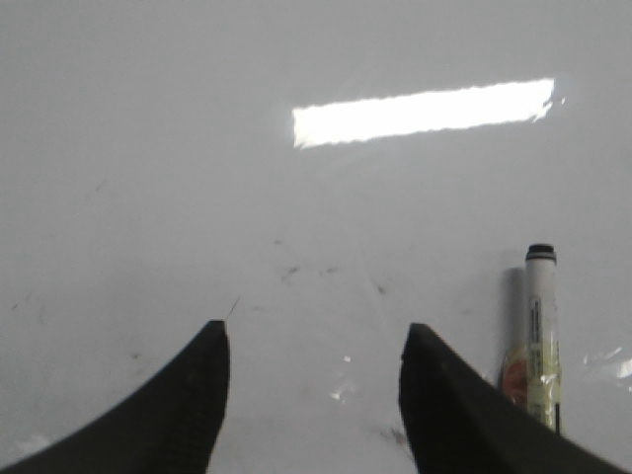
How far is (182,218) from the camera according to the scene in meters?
0.28

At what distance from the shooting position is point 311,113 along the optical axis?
0.30 m

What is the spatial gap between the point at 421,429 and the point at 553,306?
198mm

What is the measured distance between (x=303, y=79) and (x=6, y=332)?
219 mm

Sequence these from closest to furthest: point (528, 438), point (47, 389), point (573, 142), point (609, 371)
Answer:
point (528, 438), point (47, 389), point (609, 371), point (573, 142)

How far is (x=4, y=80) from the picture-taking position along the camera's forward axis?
0.29m

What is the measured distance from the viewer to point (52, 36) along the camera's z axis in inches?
11.86

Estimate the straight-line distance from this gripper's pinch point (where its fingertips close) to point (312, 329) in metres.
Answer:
0.16

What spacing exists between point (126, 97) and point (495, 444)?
28.5cm

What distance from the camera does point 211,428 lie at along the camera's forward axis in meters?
0.10

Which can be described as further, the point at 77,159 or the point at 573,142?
the point at 573,142

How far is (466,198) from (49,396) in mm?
254

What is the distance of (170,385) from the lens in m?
0.08

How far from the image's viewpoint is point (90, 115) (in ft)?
0.95

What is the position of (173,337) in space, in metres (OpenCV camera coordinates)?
(-0.077, 0.065, 0.265)

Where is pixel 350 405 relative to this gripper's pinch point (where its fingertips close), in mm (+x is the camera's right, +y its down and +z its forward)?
(18, 68, 146)

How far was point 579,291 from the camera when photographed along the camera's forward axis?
0.29 metres

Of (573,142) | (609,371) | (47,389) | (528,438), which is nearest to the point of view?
(528,438)

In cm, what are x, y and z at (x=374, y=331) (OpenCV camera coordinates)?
(3.3, 6.4, 27.3)

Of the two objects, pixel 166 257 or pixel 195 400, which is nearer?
pixel 195 400

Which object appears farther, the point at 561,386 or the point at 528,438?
the point at 561,386

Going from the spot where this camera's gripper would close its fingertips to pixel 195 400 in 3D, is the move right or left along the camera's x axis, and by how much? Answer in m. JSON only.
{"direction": "left", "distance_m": 0.021}

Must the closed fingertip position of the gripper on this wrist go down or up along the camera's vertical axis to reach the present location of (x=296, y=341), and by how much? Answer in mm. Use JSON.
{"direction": "down", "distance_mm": 35}

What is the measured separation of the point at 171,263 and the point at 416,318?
5.57 inches

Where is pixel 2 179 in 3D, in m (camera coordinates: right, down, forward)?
(-0.177, -0.022, 0.278)

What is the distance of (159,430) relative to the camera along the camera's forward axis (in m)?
0.07

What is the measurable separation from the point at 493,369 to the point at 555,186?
0.12m
